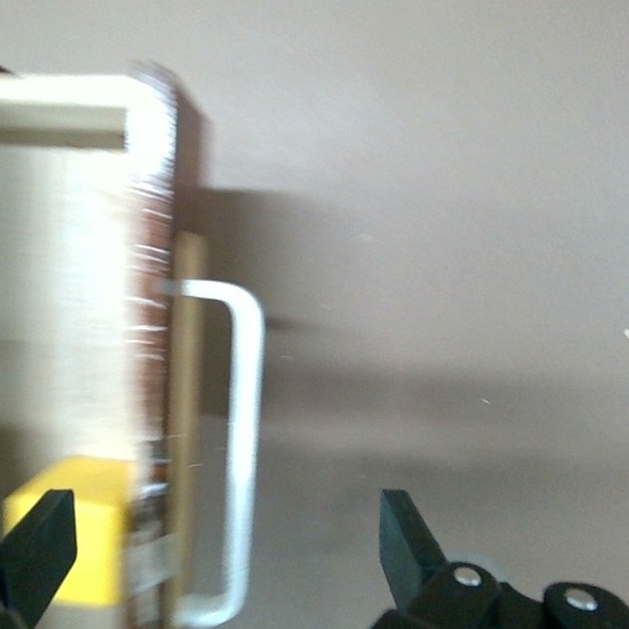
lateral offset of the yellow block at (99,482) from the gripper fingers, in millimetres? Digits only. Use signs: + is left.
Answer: 64
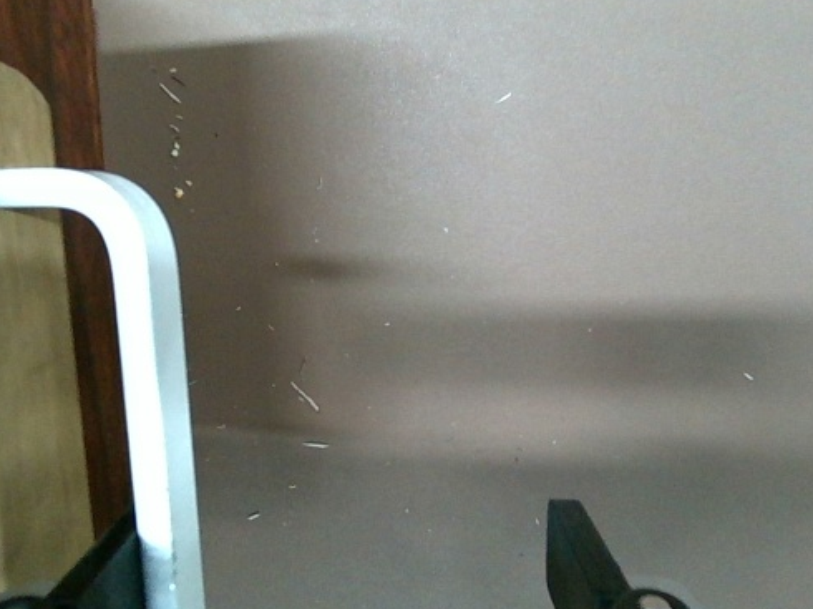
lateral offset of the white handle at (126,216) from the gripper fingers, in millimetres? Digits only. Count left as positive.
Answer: 41
